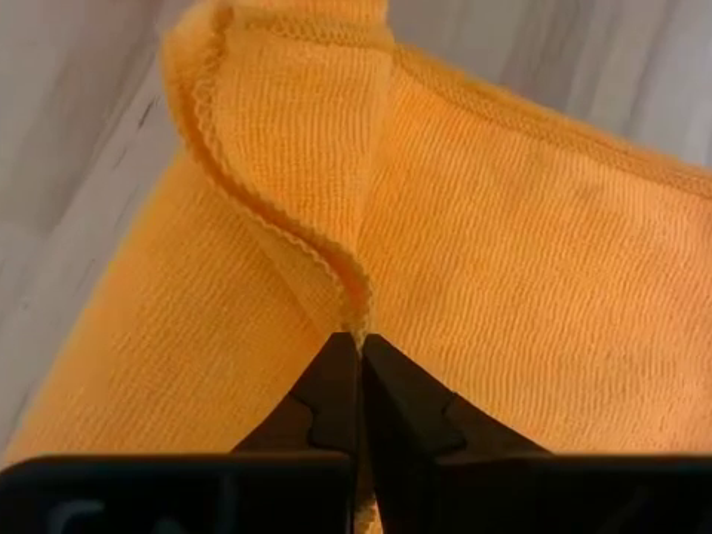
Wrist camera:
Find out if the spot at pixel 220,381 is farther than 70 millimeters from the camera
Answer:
yes
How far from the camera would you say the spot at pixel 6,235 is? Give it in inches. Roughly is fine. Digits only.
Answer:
5
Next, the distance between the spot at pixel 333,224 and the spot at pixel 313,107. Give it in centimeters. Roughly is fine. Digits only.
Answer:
4
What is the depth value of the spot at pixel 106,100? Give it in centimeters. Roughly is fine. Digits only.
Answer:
14
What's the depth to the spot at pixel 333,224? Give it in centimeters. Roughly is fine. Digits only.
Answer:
14
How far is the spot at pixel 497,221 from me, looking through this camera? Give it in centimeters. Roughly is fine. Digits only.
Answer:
16
